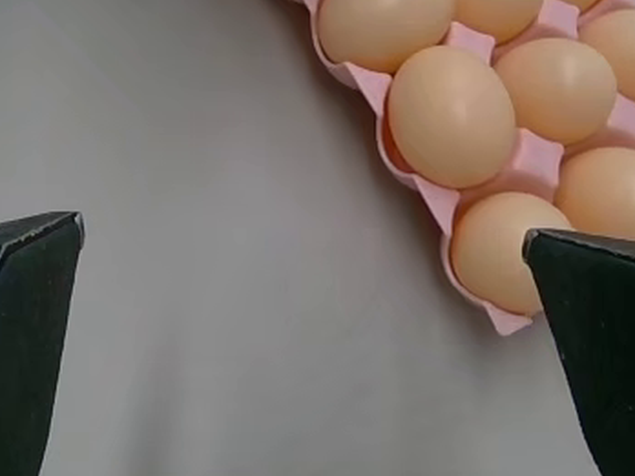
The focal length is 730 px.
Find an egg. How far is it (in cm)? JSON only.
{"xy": [449, 106], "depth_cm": 22.9}
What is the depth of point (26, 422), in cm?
7.8
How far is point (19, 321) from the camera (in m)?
0.07
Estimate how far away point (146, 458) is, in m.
0.21
